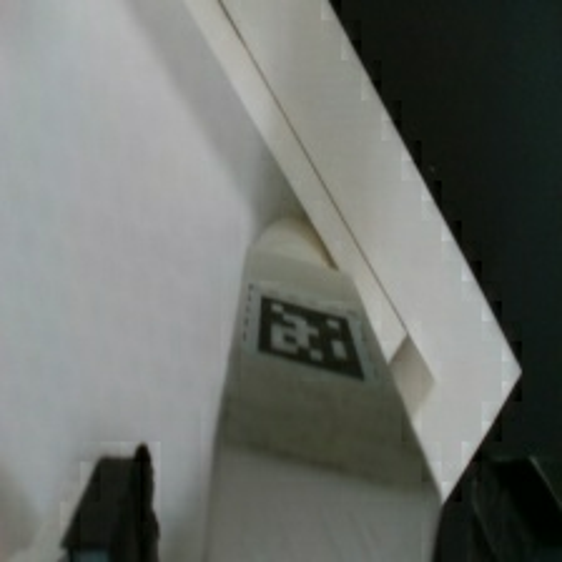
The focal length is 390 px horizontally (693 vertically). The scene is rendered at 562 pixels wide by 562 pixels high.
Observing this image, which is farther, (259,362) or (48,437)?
(48,437)

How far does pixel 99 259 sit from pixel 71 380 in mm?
29

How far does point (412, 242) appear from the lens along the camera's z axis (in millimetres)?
118

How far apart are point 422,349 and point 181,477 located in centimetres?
9.4

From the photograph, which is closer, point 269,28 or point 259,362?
point 259,362

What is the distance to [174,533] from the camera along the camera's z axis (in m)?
0.16

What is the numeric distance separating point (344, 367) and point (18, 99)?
126 millimetres

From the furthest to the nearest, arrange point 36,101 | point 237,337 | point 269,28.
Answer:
1. point 36,101
2. point 269,28
3. point 237,337

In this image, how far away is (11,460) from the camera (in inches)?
6.02

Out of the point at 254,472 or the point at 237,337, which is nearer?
the point at 254,472

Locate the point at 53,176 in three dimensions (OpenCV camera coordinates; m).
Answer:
(-0.081, -0.020, 0.139)

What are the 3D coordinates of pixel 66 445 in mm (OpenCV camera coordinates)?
(-84, 36, 153)

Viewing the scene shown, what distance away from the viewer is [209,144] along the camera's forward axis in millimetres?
138

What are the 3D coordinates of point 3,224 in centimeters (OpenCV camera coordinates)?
(-10.0, -1.0, 14.1)

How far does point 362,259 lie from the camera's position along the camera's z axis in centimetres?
11.9

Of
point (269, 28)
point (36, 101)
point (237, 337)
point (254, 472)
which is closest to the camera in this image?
point (254, 472)

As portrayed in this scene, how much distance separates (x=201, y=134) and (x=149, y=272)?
34mm

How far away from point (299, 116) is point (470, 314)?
0.206ft

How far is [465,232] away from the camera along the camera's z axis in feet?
0.48

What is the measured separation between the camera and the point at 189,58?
134 millimetres

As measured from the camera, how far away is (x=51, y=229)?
5.56 inches

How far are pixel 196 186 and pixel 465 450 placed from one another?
0.10m

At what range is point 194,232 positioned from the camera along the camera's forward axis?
0.14 meters
